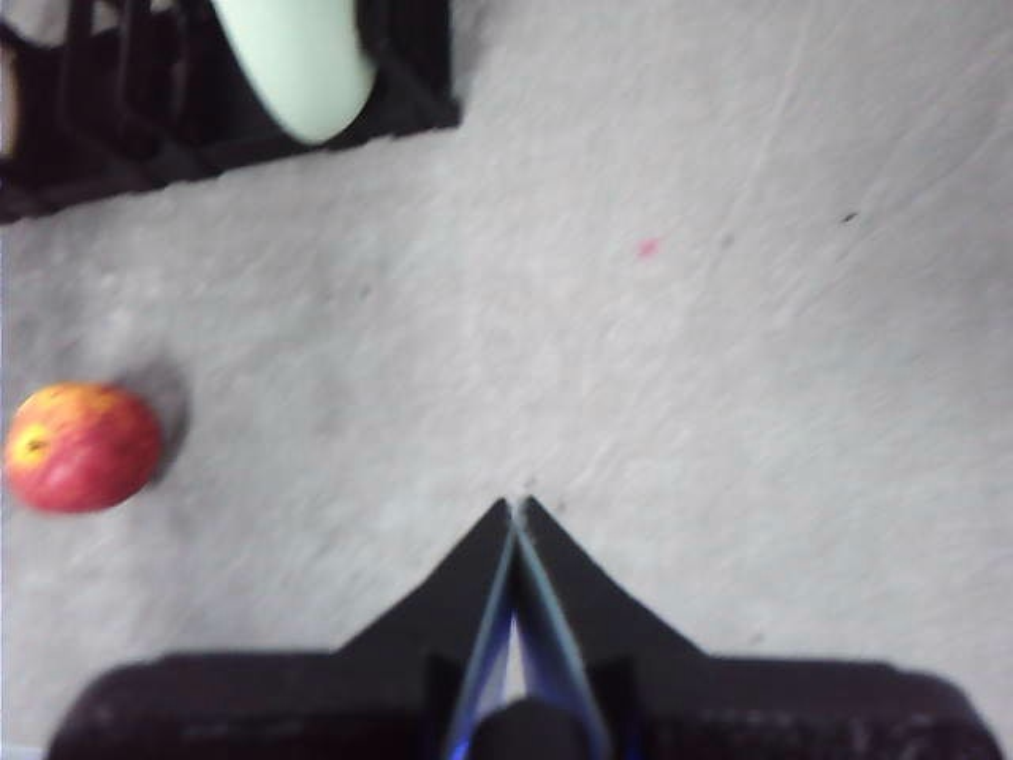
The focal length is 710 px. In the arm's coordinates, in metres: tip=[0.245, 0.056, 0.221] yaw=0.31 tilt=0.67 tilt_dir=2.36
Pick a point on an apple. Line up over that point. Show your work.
Apple: pixel (84, 448)
Spot straight below the gripper: (672, 529)
Gap right in the picture ≈ -0.301 m
Gap up in the picture ≈ 0.040 m
Picture right, in the arm's axes = (cos(yaw), sin(yaw)) = (cos(0.31), sin(0.31)) = (0.952, 0.305)
Picture up, in the arm's axes = (-sin(yaw), cos(yaw)) = (-0.305, 0.952)
Move = gap right × picture right + gap up × picture up = -0.301 × (0.952, 0.305) + 0.040 × (-0.305, 0.952) = (-0.299, -0.054) m
Goal = tip + move = (0.245, 0.056) + (-0.299, -0.054) = (-0.054, 0.002) m
Distance to move = √((-0.299)² + (-0.054)²) = 0.304 m
Lined up to begin with (within 0.02 m)? 0.304 ≥ 0.02, so no
